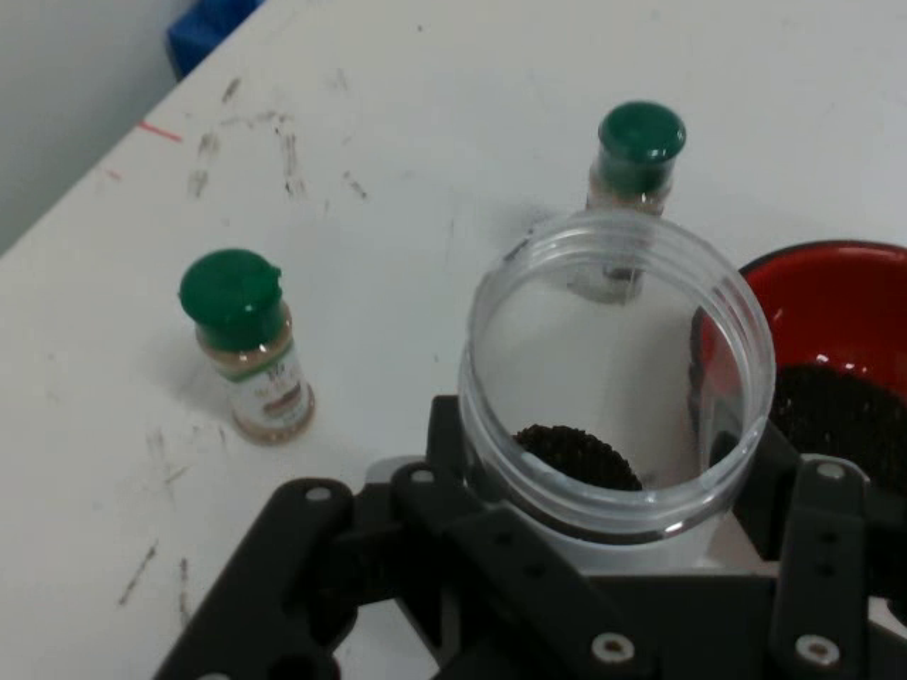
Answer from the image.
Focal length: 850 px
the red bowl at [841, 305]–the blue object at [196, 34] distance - 21.3 inches.
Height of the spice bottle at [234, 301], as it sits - 3.9 inches.
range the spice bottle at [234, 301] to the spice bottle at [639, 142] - 7.0 inches.
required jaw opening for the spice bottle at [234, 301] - 1.3 inches.
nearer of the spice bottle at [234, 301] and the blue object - The spice bottle.
